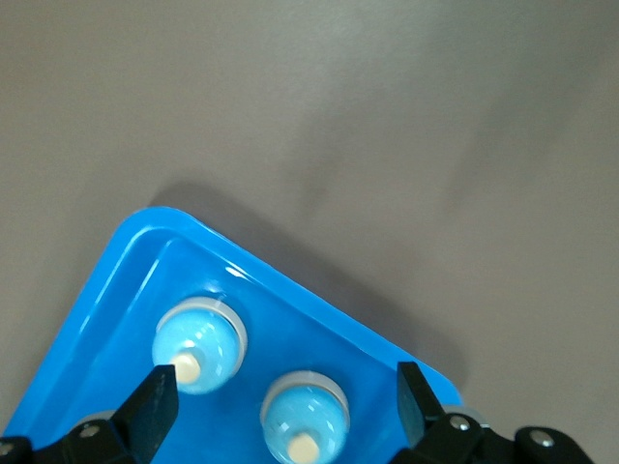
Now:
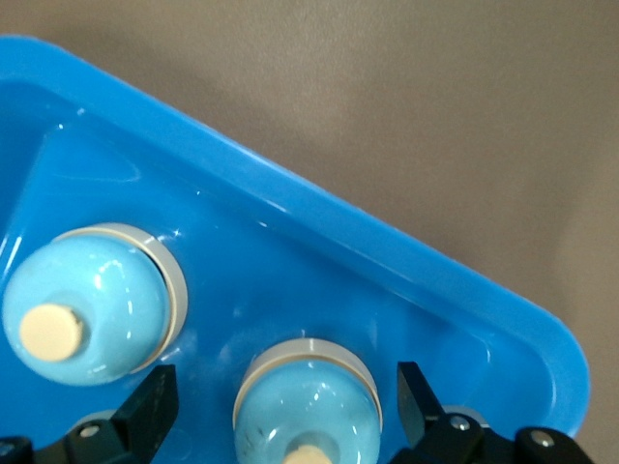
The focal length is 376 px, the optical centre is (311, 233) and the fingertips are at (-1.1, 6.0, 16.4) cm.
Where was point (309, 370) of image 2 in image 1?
[307, 392]
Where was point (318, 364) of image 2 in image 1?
[313, 389]
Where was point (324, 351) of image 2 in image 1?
[317, 381]
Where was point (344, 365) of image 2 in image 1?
[328, 390]
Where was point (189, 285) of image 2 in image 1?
[248, 332]
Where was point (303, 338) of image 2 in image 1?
[306, 369]
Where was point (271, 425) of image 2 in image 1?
[285, 421]
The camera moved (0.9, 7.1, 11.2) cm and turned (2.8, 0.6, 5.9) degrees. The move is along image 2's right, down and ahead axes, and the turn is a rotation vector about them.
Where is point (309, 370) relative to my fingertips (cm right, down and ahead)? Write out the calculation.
In image 1: (307, 392)
Lens distortion: small
Corrected for the turn = (307, 392) rotated by (-2.8, -0.6, -5.9) degrees = (321, 414)
Disparity in y = 414 - 370 = 44 px
Pixels from centre = 414 - 233 = 181 px
Depth = (focal length · move down - pixels from centre · move ahead) / disparity = (376 · 7.1 - 181 · 11.2) / 44 = (2669.6 - 2027.2) / 44 = 642.4 / 44 = 14.6 cm
Right of the camera = (x - centre x) · depth / focal length = (309 - 311) · 14.6 / 376 = -0.1 cm
Down from the camera = (y - centre y) · depth / focal length = (370 - 233) · 14.6 / 376 = 5.3 cm
From the fingertips = (right, down, depth) - fingertips = (-0.1, 5.3, 14.6) - (-1.1, 6.0, 16.4) = (1.0, -0.7, -1.8) cm
Would closing now pinch that exact spot? yes
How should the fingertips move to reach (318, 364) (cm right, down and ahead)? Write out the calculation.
In image 1: (313, 389)
Lens distortion: small
Corrected for the turn = (313, 389) rotated by (-2.8, -0.6, -5.9) degrees = (326, 410)
Disparity in y = 410 - 364 = 46 px
Pixels from centre = 410 - 233 = 177 px
Depth = (focal length · move down - pixels from centre · move ahead) / disparity = (376 · 7.1 - 177 · 11.2) / 46 = (2669.6 - 1982.4) / 46 = 687.2 / 46 = 14.9 cm
Right of the camera = (x - centre x) · depth / focal length = (318 - 311) · 14.9 / 376 = 0.3 cm
Down from the camera = (y - centre y) · depth / focal length = (364 - 233) · 14.9 / 376 = 5.2 cm
From the fingertips = (right, down, depth) - fingertips = (0.3, 5.2, 14.9) - (-1.1, 6.0, 16.4) = (1.4, -0.8, -1.5) cm
Would closing now pinch that exact spot? yes
